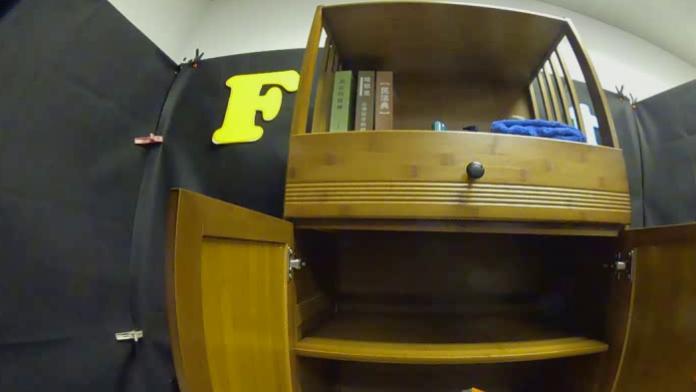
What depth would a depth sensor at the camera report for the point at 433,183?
44.2 cm
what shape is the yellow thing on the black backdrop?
the letter f
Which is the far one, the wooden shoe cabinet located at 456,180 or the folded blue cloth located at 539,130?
the folded blue cloth
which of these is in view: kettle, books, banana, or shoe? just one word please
books
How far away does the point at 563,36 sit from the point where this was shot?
54.5 cm
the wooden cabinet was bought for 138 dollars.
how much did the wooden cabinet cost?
138 dollars
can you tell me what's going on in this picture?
a wooden cabinet with its lower doors open stands in front of black sheeting, with some books and a blue cloth on its upper shelf.
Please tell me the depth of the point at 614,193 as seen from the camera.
37.2 cm
